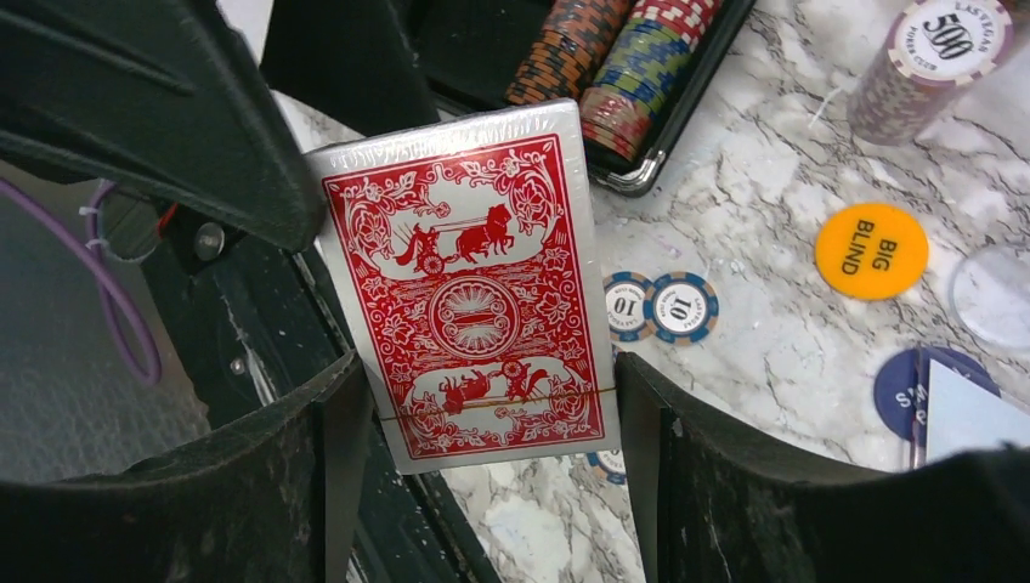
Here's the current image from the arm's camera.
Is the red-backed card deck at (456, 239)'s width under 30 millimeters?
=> no
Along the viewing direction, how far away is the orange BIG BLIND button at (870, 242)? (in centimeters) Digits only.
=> 26
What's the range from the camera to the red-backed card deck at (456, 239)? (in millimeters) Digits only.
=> 119
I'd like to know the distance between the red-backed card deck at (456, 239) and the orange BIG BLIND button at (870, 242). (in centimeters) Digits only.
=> 24
